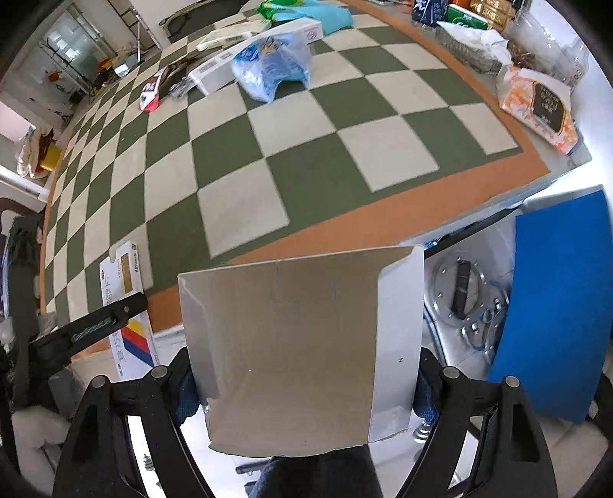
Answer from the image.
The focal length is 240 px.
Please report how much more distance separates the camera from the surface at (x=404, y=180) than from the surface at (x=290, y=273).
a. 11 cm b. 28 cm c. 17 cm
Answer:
a.
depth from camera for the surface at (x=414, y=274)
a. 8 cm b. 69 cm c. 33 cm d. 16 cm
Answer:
a.
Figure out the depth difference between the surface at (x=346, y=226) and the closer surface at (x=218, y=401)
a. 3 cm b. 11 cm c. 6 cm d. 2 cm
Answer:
b.
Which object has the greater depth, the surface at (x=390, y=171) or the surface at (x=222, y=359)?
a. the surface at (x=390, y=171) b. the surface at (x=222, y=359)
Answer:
a.
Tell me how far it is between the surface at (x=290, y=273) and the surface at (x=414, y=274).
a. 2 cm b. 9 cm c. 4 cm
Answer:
c.
